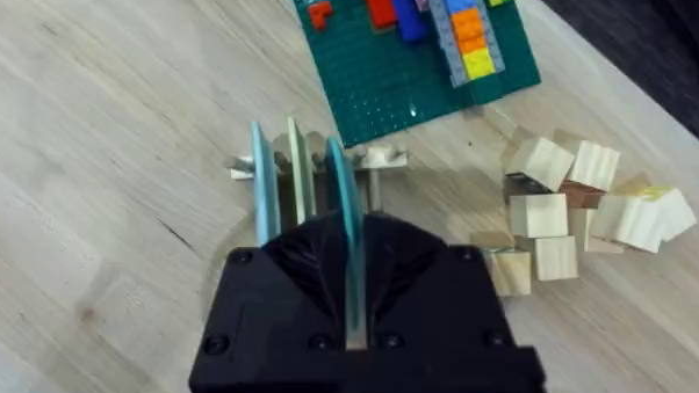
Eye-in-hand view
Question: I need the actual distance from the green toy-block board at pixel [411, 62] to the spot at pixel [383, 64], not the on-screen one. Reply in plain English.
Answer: About 0.021m, straight-line.

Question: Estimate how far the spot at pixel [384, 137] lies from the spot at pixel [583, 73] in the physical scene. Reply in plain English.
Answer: It comes to 0.165m.

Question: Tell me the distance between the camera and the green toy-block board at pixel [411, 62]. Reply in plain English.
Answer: Depth: 0.319m.

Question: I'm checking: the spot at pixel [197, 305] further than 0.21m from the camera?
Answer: yes

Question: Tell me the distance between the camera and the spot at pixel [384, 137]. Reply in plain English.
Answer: About 0.322m.

